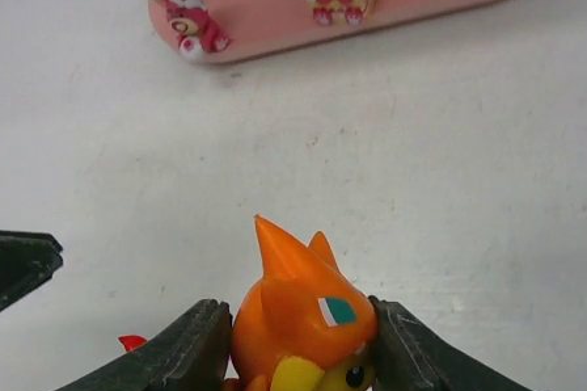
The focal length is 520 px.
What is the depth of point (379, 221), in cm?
39.4
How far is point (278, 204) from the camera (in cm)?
42.8
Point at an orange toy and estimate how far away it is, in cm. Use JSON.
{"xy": [305, 327], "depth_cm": 11.6}
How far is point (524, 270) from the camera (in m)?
0.349
